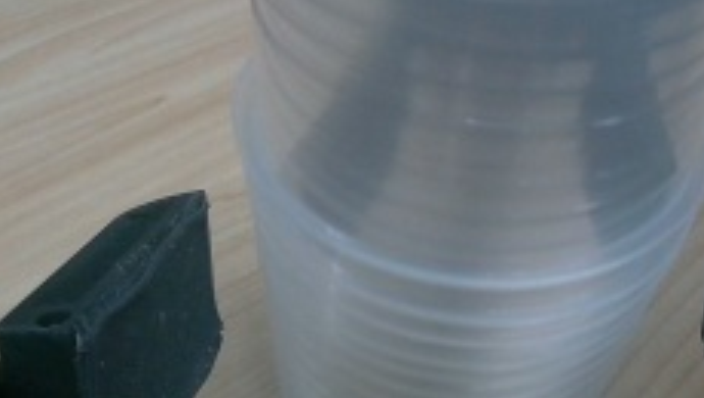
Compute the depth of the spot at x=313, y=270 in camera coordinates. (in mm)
About 99 mm.

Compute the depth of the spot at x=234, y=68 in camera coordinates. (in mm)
About 278 mm.

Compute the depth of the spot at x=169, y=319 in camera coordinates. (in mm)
About 84 mm.

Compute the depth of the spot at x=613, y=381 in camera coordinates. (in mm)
About 175 mm.

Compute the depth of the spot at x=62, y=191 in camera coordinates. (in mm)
About 229 mm.

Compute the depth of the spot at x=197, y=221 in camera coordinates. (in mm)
About 92 mm.

